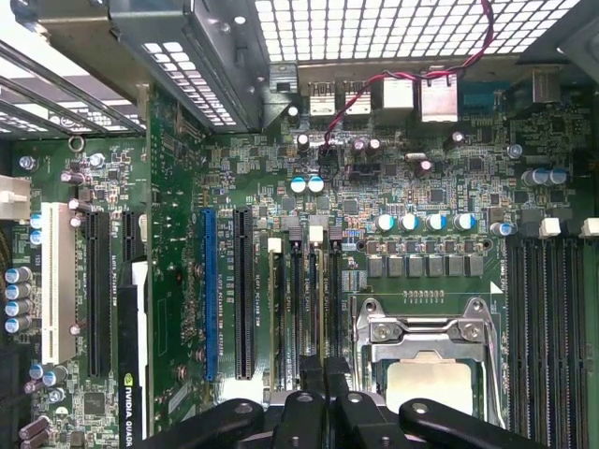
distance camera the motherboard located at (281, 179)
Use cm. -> Maybe 20.3 cm.
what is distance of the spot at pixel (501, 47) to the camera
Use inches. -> Depth: 6.1 in.
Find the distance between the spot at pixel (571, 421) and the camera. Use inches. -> About 7.5 in.
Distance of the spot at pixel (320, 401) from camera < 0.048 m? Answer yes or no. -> No
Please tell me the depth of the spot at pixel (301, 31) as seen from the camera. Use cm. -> Maybe 14.1 cm.
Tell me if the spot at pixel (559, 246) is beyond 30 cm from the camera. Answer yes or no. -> No
